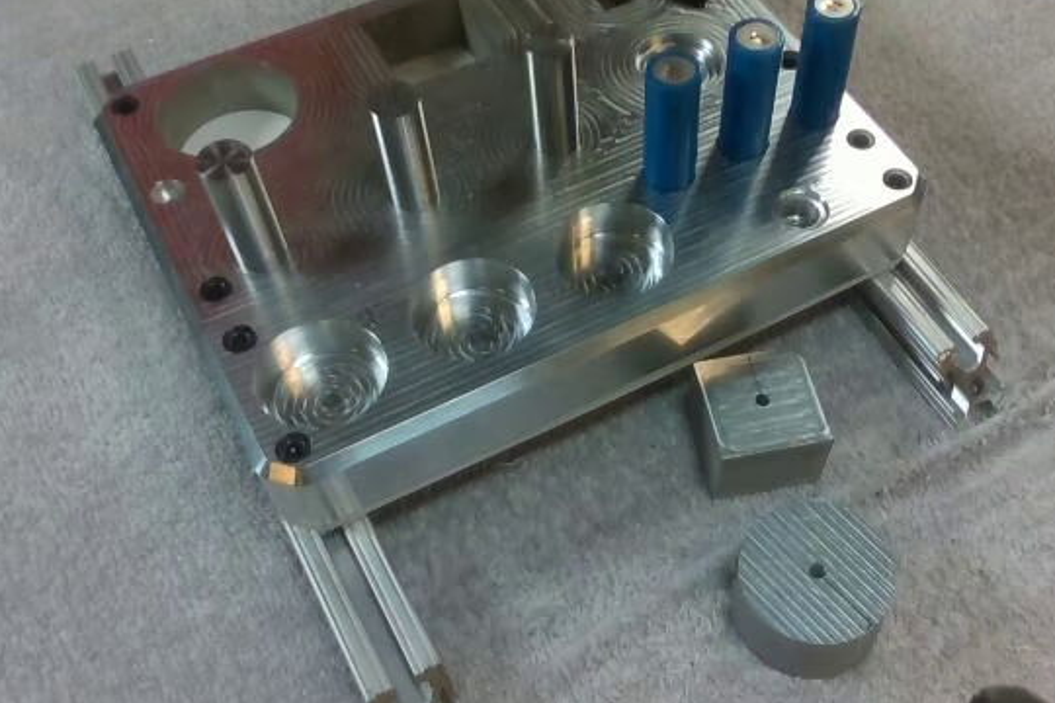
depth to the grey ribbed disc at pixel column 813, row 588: 36.4 centimeters
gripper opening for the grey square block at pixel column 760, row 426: 4.2 centimeters
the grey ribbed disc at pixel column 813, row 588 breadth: 4.7 centimeters
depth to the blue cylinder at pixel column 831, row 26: 39.0 centimeters
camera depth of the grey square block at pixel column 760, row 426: 39.4 centimeters
